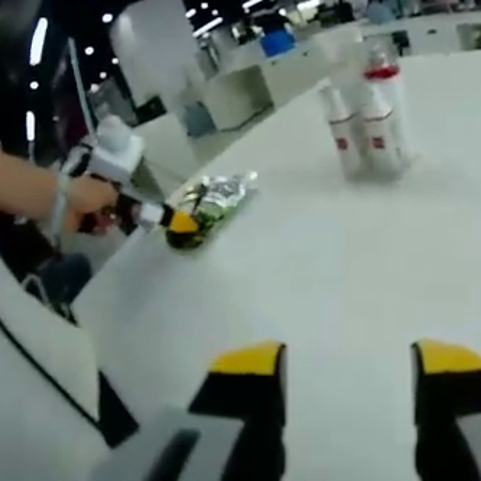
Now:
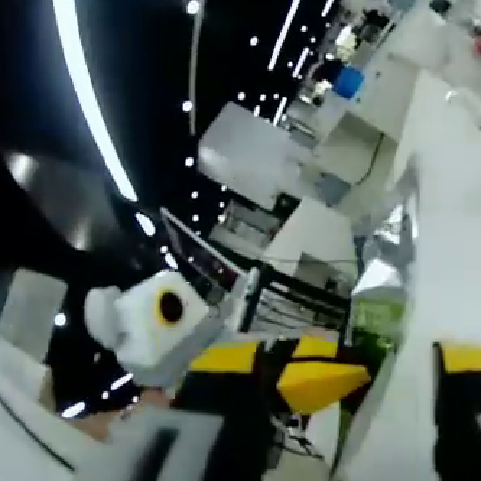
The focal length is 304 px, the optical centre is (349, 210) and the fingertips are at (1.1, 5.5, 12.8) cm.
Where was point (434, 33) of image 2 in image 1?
[348, 43]
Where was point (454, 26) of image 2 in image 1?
[364, 48]
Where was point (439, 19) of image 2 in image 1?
[360, 37]
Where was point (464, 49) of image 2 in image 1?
[358, 66]
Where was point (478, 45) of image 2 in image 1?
[369, 69]
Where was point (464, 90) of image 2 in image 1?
[337, 90]
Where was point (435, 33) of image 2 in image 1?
[349, 44]
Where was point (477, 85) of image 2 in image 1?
[347, 92]
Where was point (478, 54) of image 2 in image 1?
[364, 74]
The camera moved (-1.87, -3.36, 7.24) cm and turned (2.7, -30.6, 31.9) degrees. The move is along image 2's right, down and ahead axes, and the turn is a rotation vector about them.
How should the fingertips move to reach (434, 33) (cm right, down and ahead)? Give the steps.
Same point in image 1: (348, 43)
Lens distortion: too large to triangulate
Depth by eye ≈ 23.2 cm
Right of the camera ≈ 7.6 cm
Down from the camera ≈ -15.9 cm
Offset = (right, down, depth) - fingertips = (7.6, -15.9, 23.2) - (1.1, 5.5, 12.8) = (6.5, -21.4, 10.4) cm
Between the fingers? no
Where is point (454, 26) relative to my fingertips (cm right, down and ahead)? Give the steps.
Same point in image 1: (364, 48)
Lens distortion: too large to triangulate
Depth by eye ≈ 22.1 cm
Right of the camera ≈ 9.2 cm
Down from the camera ≈ -16.2 cm
Offset = (right, down, depth) - fingertips = (9.2, -16.2, 22.1) - (1.1, 5.5, 12.8) = (8.1, -21.7, 9.3) cm
Between the fingers? no
